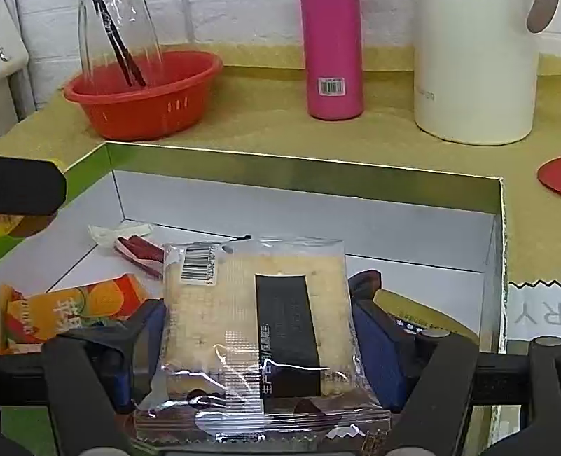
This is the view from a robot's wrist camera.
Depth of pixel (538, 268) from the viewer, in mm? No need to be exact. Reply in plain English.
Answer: From where the picture was taken, pixel (538, 268) is about 315 mm away.
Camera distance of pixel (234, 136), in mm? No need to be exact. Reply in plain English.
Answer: Pixel (234, 136) lies at roughly 530 mm from the camera.
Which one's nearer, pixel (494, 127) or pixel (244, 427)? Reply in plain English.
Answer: In the depth comparison of pixel (494, 127) and pixel (244, 427), the closer one is pixel (244, 427).
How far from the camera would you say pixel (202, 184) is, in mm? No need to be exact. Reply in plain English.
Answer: Pixel (202, 184) is at a depth of 355 mm.
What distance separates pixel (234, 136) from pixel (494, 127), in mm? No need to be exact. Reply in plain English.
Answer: Measured point to point, pixel (234, 136) and pixel (494, 127) are 261 mm apart.
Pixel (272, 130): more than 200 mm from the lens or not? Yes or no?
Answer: Yes.
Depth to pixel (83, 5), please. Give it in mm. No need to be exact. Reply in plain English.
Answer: From where the picture was taken, pixel (83, 5) is about 501 mm away.
